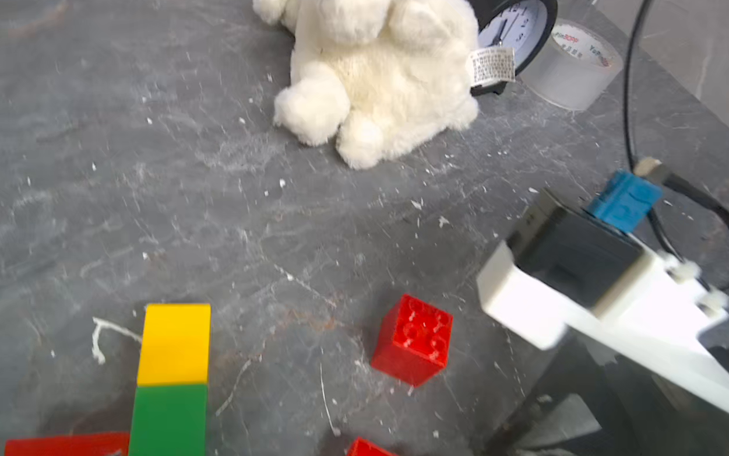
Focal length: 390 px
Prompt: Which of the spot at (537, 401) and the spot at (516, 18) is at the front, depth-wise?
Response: The spot at (537, 401).

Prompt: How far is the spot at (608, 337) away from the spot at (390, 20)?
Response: Roughly 8.6 in.

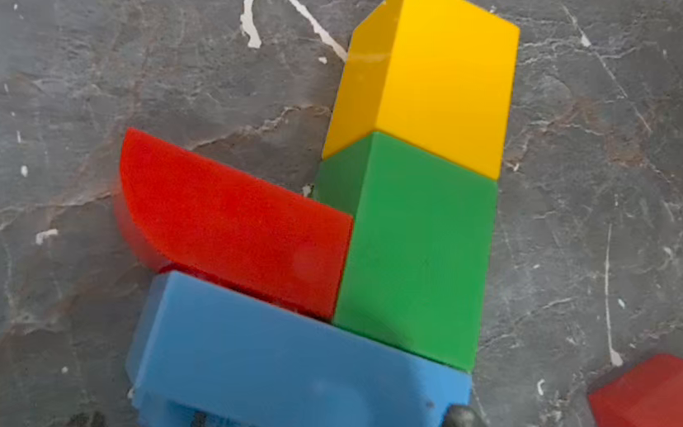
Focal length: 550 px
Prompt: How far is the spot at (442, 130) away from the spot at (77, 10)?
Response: Roughly 3.6 in.

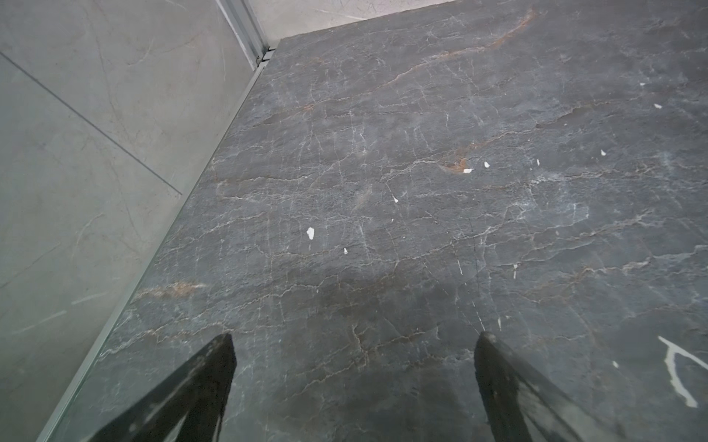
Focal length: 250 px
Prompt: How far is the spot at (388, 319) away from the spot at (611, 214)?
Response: Roughly 5.8 in.

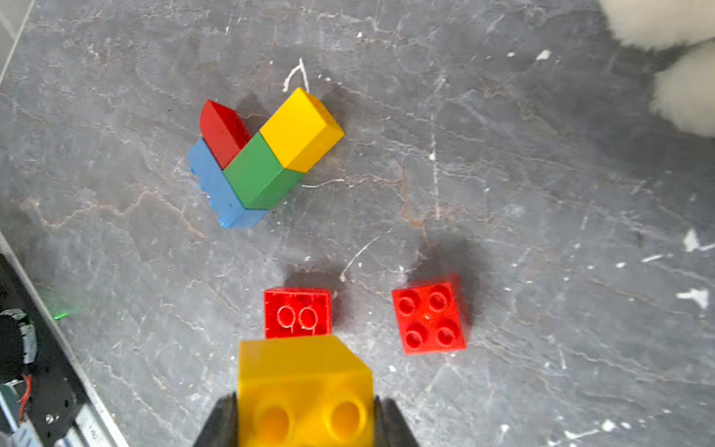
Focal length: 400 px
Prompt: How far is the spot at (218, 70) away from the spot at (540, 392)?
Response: Roughly 11.7 in.

